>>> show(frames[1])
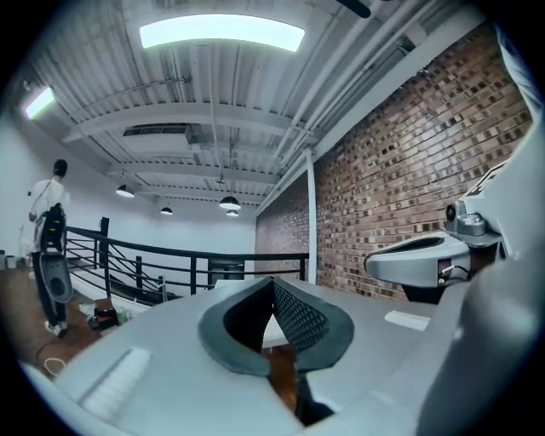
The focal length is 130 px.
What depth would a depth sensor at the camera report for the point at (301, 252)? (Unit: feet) 7.0 ft
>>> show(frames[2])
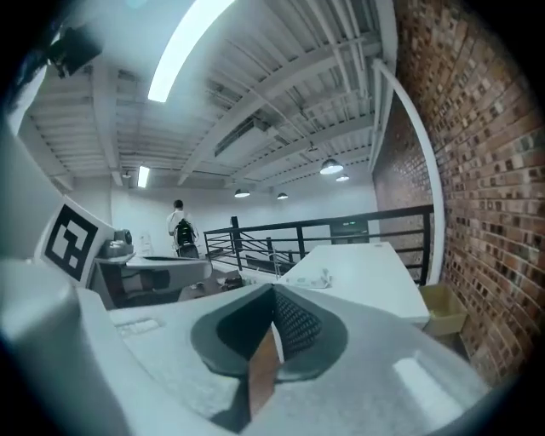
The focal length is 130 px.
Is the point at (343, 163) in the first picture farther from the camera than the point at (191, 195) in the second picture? Nope
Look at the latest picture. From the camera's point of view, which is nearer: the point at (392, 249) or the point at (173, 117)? The point at (392, 249)
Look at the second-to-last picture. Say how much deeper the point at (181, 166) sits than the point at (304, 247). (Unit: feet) 2.8 ft
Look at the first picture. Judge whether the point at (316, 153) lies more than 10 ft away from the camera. Nope
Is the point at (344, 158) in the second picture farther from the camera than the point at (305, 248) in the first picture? Yep
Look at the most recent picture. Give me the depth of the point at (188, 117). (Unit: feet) 5.4 ft
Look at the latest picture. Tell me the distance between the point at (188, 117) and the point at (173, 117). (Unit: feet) 0.9 ft
